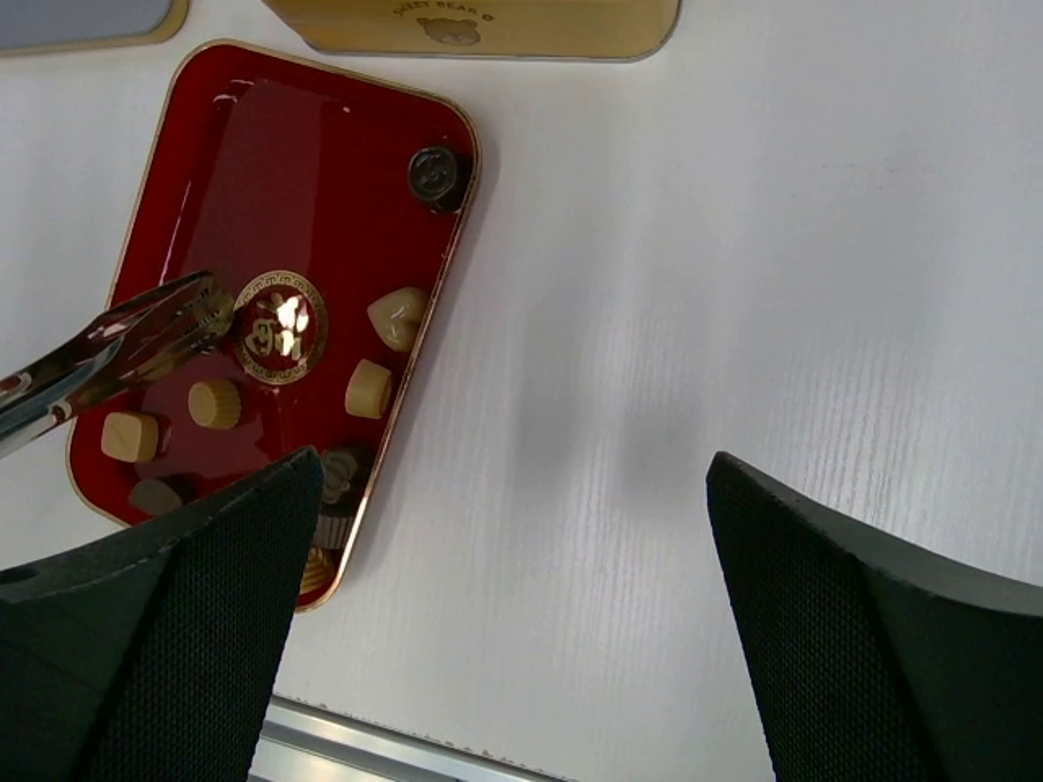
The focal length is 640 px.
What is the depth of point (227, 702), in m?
0.104
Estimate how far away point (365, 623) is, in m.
0.301
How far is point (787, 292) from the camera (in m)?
0.250
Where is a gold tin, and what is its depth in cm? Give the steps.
Location: (501, 28)
Opposite edges: (295, 29), (670, 29)
Size in the image = 670 - 295 = 375 px
Physical size ≈ 16.3 cm
Distance = focal length * physical size / size in the image = 640 * 16.3 / 375 = 27.8 cm
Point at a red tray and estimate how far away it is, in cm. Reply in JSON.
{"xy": [281, 163], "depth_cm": 30.8}
